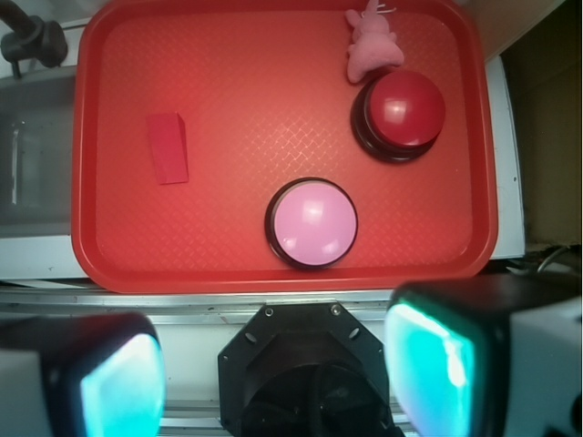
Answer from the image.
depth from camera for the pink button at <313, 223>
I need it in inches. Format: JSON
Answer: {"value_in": 10.0}
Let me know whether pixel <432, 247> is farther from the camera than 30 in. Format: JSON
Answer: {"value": false}
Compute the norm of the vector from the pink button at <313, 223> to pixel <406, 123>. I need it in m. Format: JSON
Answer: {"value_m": 0.119}
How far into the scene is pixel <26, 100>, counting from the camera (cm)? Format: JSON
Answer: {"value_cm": 28.9}
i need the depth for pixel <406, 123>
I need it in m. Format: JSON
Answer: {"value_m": 0.256}
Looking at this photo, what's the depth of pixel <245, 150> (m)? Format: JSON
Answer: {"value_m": 0.287}
